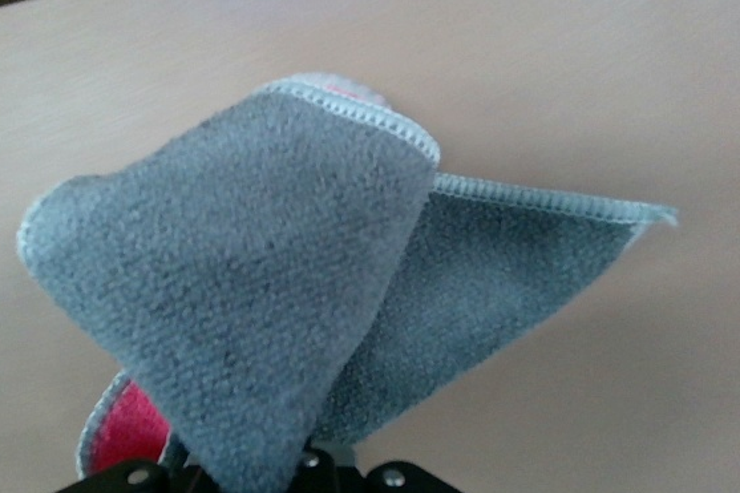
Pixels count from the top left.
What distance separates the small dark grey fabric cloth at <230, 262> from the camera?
0.117 metres
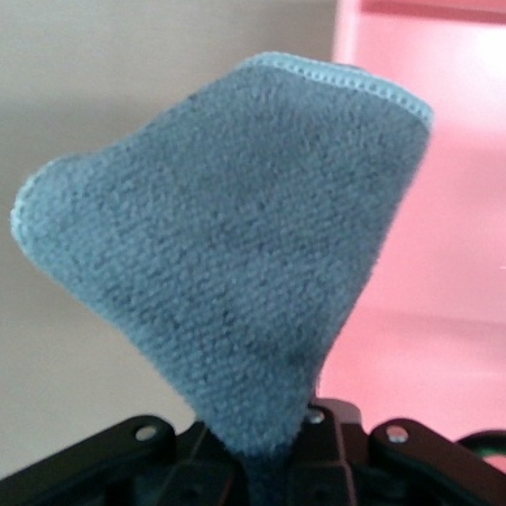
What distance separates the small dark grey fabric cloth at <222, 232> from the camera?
0.113 metres
